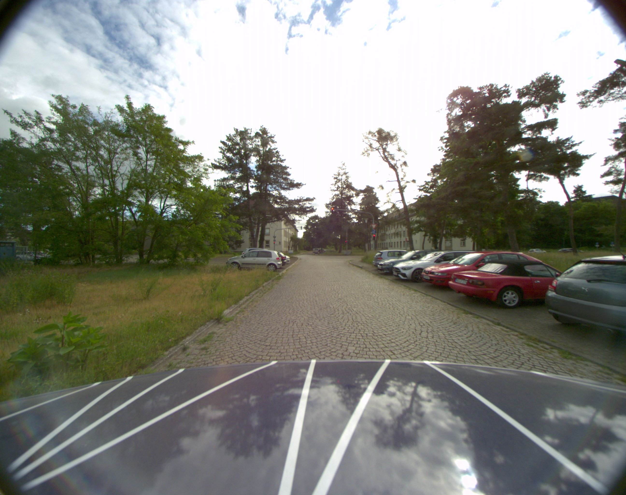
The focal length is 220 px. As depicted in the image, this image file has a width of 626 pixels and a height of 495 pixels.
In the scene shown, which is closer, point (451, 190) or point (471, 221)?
point (471, 221)

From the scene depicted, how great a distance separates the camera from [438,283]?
26.8 feet

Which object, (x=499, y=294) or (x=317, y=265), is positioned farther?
(x=317, y=265)

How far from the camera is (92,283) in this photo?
30.0 ft

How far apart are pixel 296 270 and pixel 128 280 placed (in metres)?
10.4

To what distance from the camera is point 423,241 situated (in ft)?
209

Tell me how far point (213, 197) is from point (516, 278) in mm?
13224

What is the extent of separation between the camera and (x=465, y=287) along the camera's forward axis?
630 cm

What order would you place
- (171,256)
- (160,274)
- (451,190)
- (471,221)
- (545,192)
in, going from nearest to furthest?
(160,274), (171,256), (471,221), (451,190), (545,192)

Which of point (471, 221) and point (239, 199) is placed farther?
point (239, 199)

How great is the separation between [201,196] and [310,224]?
196 feet

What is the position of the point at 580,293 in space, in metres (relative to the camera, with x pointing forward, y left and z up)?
(3.83, -4.64, -0.76)

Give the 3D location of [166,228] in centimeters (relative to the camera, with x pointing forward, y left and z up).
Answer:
(1183, 798, 113)

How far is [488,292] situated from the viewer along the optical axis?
5719 millimetres

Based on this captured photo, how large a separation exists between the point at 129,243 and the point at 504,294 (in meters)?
16.7

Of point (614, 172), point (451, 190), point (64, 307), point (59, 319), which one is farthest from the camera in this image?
point (614, 172)

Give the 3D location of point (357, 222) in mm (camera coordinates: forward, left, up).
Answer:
(49772, -9800, 6151)

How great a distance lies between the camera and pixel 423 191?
4008cm

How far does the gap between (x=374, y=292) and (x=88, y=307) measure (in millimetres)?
8879

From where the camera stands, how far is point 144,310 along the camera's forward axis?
19.4 ft

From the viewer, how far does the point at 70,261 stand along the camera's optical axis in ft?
43.4

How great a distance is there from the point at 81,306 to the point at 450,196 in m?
20.1

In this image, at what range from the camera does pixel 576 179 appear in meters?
12.9
